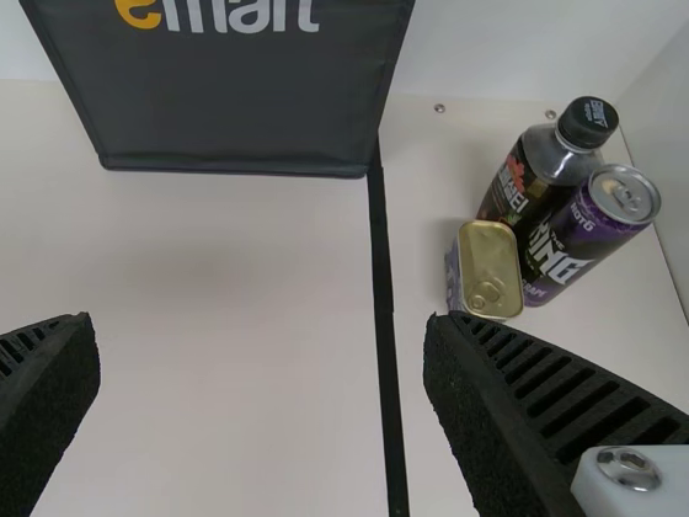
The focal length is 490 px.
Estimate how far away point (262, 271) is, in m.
0.483
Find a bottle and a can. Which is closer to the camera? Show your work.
Bottle: at (554, 156), depth: about 39.4 cm
Can: at (617, 203), depth: about 35.4 cm
Depths: 35.4 < 39.4
Answer: can
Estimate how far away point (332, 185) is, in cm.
53.1
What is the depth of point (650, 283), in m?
0.501
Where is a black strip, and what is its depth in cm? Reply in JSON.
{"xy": [378, 222], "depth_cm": 51.4}
